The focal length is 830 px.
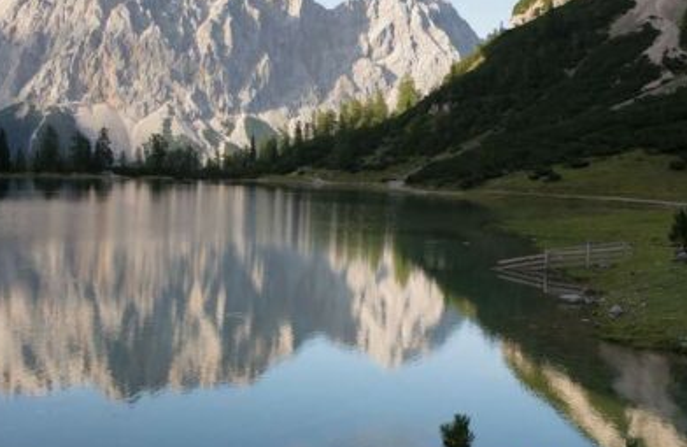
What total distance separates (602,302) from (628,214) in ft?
122

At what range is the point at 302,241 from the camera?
2509 inches

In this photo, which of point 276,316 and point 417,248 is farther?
point 417,248

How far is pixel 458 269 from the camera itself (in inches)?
1927

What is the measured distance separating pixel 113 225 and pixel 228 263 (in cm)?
2534

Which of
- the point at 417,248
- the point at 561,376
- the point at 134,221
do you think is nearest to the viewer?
the point at 561,376

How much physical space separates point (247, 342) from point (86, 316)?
745cm

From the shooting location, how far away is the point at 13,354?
2735 centimetres

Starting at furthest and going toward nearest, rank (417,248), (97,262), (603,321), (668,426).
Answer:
(417,248) > (97,262) > (603,321) > (668,426)

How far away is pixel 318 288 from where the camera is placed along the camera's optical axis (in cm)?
4351

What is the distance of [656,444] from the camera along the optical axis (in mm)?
19953

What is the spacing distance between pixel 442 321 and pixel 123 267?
20.6 metres

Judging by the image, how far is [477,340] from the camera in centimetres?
3181

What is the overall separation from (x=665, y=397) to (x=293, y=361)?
11918mm

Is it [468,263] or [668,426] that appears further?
[468,263]

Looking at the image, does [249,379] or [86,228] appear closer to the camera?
[249,379]

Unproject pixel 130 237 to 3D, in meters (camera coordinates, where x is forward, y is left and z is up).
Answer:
(62.62, 16.15, -1.07)

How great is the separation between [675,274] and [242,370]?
66.4 ft

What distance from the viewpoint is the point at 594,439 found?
20.5m

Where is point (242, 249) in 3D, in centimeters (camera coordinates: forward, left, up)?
(5751, 701, -182)

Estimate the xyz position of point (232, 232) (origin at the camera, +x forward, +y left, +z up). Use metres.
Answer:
(69.43, 9.35, -0.74)

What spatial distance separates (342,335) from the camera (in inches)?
1308

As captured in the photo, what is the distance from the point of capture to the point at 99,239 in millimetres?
60428
